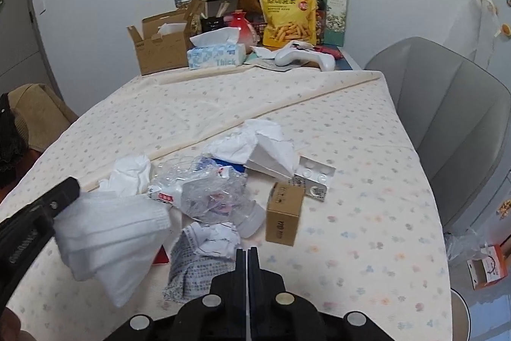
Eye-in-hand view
### Which is farther out, the tissue box at pixel (220, 55) or the cardboard box at pixel (283, 210)? Return JSON.
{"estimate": "tissue box"}

### how wide is the cardboard box at pixel (283, 210), more than 0.04 m? Return JSON.
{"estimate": false}

